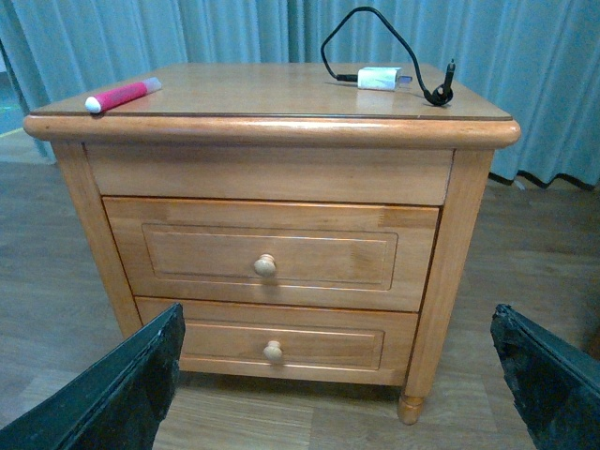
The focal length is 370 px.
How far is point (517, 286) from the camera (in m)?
0.88
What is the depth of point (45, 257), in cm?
102.8
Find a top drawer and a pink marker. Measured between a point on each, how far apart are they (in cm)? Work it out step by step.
Top drawer: at (361, 175), depth ≈ 37.7 cm
Pink marker: at (105, 100), depth ≈ 36.9 cm
Offset across the image ≈ 26.7 cm
Depth offset = 37.7 - 36.9 = 0.8 cm
Distance = sqrt(offset across the image^2 + depth offset^2) = sqrt(26.7^2 + 0.8^2) = 26.7 cm
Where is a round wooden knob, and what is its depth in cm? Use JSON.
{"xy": [265, 267], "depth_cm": 43.2}
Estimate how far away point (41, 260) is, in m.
1.02
